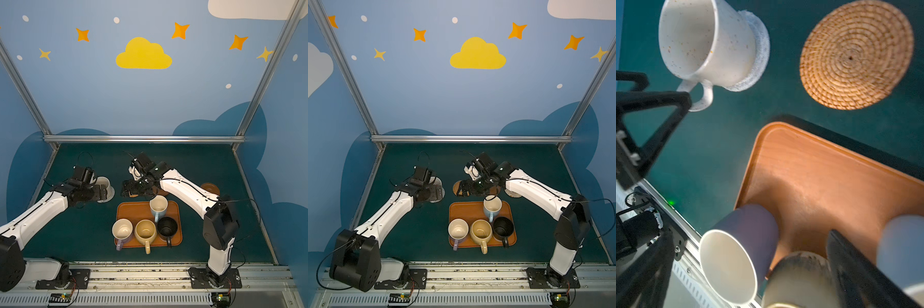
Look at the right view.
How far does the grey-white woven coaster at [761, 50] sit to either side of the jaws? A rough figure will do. Right 2 centimeters.
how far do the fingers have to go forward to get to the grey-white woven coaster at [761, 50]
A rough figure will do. 20 centimeters.
